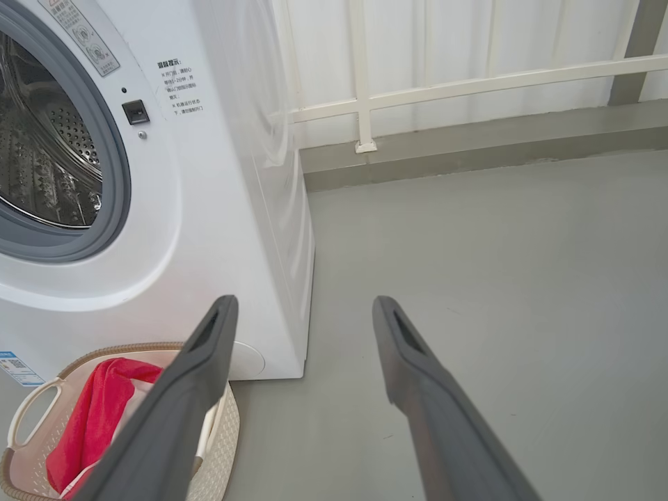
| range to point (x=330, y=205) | 1082 mm. |
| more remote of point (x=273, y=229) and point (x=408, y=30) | Point (x=408, y=30). |
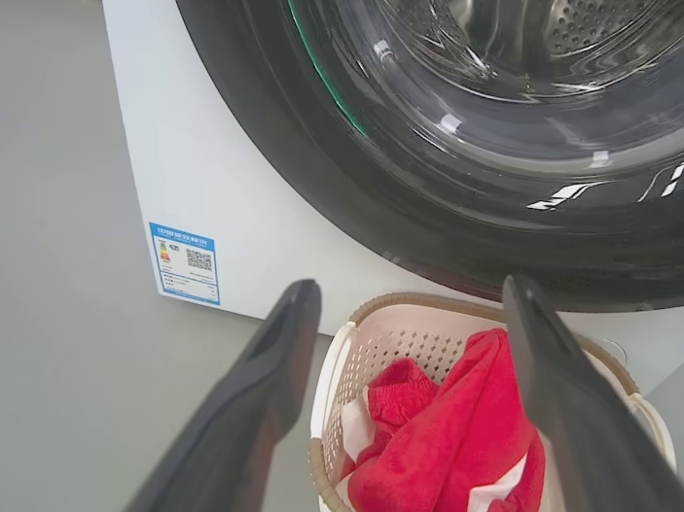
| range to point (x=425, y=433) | 372 mm. |
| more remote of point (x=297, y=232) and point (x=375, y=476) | Point (x=297, y=232). |
